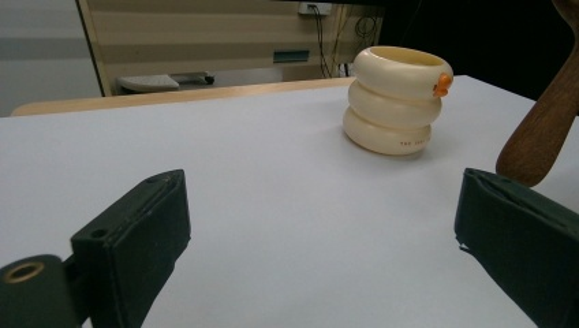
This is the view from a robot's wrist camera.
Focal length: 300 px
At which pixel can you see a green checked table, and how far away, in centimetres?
not in view
